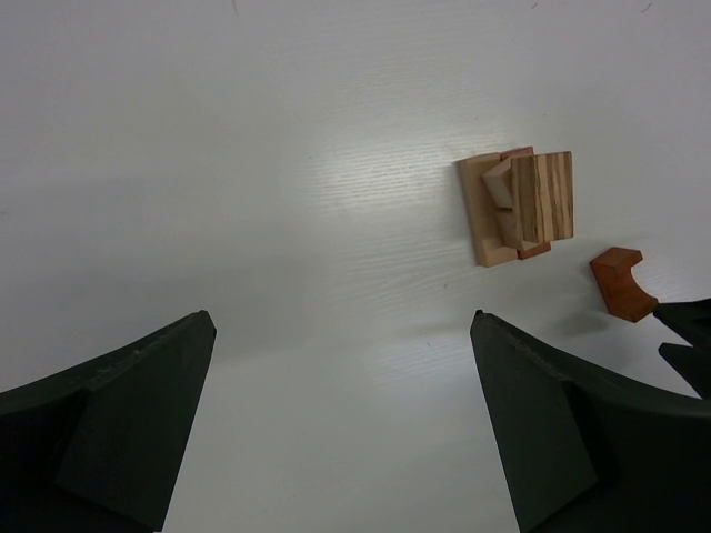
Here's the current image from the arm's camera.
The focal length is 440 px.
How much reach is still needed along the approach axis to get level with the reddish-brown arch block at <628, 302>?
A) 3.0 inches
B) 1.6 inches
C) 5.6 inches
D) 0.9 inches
C
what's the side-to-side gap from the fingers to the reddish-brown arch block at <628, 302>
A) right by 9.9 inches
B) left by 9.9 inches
A
